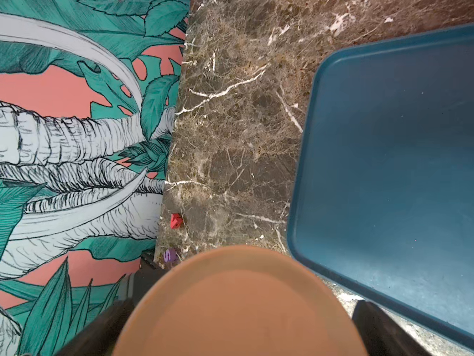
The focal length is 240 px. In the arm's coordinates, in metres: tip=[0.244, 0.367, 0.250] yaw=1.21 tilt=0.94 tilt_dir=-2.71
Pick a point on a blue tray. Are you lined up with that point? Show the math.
Blue tray: pixel (415, 222)
Spot straight below the gripper: (244, 309)
Error right in the image ≈ 0.021 m
Error up in the image ≈ 0.026 m
Image right, in the arm's axes = (cos(yaw), sin(yaw)) = (cos(1.21), sin(1.21)) = (0.353, 0.936)
Image up, in the arm's axes = (-sin(yaw), cos(yaw)) = (-0.936, 0.353)
Move = error right × image right + error up × image up = 0.021 × (0.353, 0.936) + 0.026 × (-0.936, 0.353) = (-0.017, 0.029) m
New position = tip + move = (0.244, 0.367) + (-0.017, 0.029) = (0.227, 0.396) m
Distance to move = √((-0.017)² + 0.029²) = 0.034 m
Lined up (within 0.02 m)? 0.034 ≥ 0.02, so no
